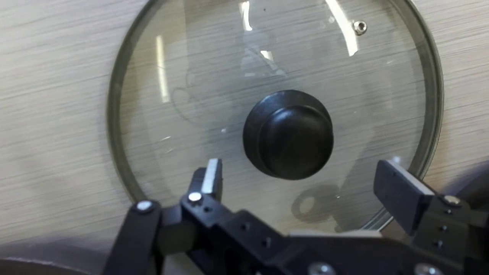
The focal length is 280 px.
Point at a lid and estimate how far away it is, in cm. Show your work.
Location: (252, 80)
Endpoints: (107, 116), (441, 116)
Size in pixels = 441 - 107 = 334 px
Physical size ≈ 25.8 cm
Distance from the camera = focal length × physical size / size in pixels = 280 × 25.8 / 334 = 21.6 cm
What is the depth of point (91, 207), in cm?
22.7
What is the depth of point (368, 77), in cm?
21.6
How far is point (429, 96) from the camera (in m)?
0.222
